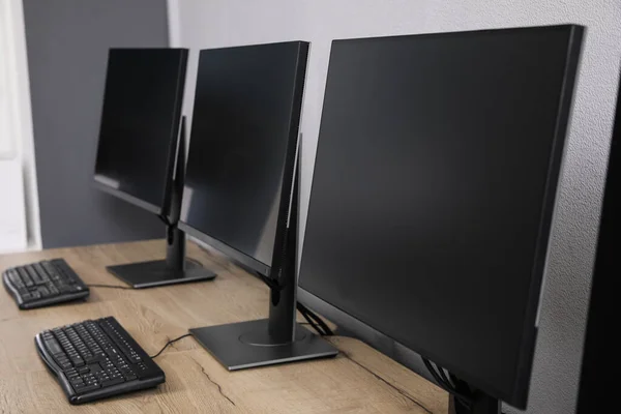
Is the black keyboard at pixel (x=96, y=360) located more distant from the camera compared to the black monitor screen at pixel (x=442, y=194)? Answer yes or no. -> yes
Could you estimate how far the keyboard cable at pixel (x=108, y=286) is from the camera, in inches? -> about 86.8 inches
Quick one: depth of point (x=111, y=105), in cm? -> about 241.9 centimetres
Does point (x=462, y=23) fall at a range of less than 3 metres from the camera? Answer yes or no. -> yes
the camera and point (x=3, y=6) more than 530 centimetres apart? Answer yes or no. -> no
